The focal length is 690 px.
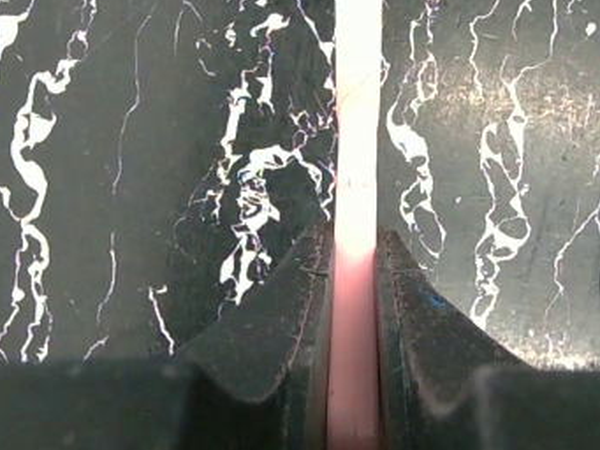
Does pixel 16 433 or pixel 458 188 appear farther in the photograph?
pixel 458 188

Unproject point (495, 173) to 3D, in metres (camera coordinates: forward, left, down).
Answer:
(0.383, -0.111, -0.029)

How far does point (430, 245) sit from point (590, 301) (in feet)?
0.315

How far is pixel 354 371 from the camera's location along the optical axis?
4.60 inches

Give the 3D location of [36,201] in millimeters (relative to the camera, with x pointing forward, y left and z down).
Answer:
(420, 154, -15)

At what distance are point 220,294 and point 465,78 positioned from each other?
188 millimetres

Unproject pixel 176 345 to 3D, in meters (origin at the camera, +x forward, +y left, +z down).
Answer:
(0.416, 0.070, 0.069)

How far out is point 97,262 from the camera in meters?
0.418

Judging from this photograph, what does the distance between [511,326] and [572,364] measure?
4.1 centimetres

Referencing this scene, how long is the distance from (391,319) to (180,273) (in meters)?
0.324

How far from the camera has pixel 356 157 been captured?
0.447ft

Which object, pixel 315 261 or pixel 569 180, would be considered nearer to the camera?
pixel 315 261

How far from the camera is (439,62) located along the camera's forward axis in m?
0.382

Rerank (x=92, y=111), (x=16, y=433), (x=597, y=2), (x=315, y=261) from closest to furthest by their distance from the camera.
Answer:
(x=16, y=433) < (x=315, y=261) < (x=597, y=2) < (x=92, y=111)

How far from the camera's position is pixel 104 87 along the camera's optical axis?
16.10 inches

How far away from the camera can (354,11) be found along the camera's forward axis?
0.449 feet

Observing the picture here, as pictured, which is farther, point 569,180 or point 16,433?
point 569,180

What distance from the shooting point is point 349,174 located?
0.445ft

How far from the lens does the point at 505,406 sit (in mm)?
39

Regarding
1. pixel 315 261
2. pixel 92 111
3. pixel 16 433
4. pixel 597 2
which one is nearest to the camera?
pixel 16 433

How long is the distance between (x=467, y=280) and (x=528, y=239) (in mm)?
42

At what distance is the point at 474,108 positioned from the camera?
0.382 m

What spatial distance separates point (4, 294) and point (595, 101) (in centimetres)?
36.2
